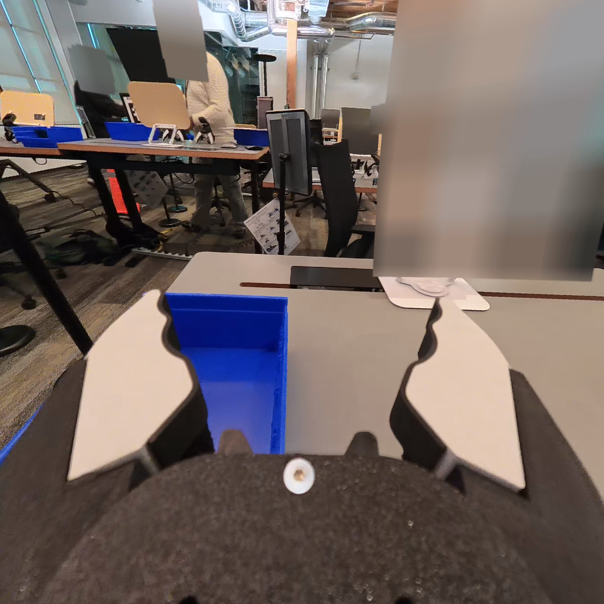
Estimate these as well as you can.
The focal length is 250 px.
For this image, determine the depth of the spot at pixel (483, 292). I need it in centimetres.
~61.9 centimetres.
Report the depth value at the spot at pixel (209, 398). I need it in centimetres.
~35.1 centimetres.
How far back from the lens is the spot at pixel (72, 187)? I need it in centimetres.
~408.6 centimetres.
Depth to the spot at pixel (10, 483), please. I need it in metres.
~0.051 metres.
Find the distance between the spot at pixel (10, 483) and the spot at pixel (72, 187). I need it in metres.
~5.746 metres.
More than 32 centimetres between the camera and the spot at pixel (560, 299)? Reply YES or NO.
YES.
